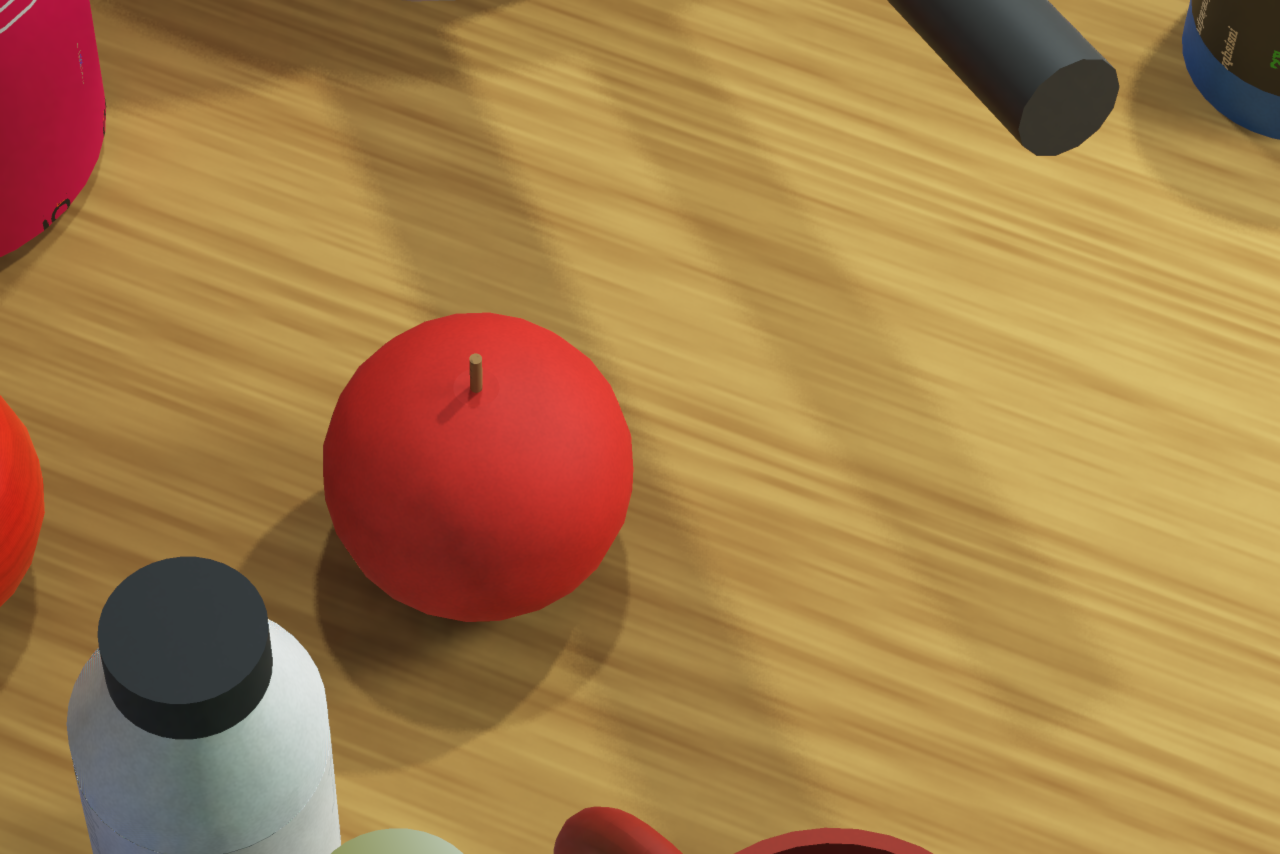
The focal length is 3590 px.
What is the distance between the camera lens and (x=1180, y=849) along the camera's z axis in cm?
72.7

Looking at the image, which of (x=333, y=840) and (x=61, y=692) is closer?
(x=333, y=840)

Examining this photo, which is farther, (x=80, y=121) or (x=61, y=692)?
(x=80, y=121)

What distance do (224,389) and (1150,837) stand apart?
22.1cm

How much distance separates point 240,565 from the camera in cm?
75.9

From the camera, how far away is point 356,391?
725mm

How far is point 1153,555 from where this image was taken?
76.6 cm

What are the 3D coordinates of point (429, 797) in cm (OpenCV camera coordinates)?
(-4.3, 7.5, 73.0)

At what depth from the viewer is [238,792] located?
0.64 m

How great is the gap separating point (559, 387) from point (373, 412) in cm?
3.7

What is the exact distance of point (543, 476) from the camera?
711mm

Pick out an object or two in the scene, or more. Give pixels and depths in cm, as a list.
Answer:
- bottle [200, 722]: 63.0 cm

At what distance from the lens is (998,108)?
2.168 ft

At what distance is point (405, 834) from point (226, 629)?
0.07m

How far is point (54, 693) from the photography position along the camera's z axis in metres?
0.74

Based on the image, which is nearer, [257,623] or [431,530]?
[257,623]

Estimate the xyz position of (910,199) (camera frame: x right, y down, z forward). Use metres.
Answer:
(0.061, -0.052, 0.816)

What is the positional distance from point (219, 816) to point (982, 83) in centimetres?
19.3
